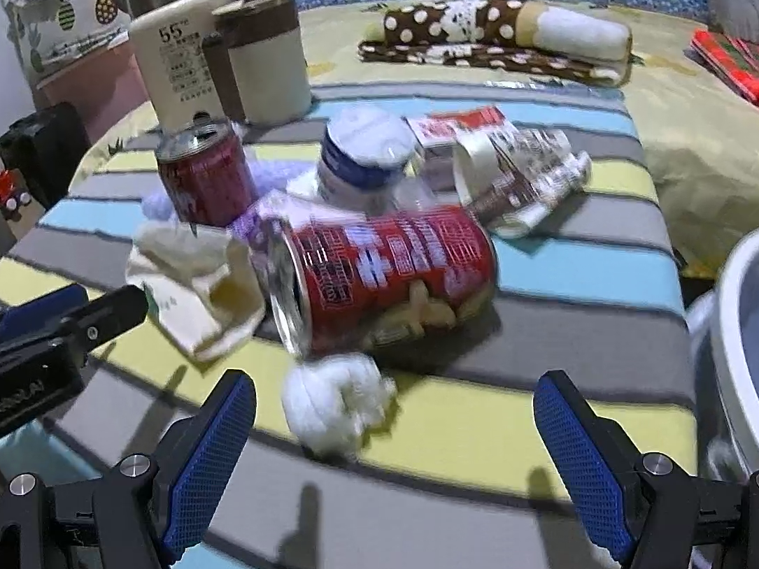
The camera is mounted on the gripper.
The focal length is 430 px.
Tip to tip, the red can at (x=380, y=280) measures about 0.095m.
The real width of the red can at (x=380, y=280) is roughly 0.048m.
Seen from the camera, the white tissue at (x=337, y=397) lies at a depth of 0.147m.
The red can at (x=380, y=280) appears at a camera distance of 0.151m.
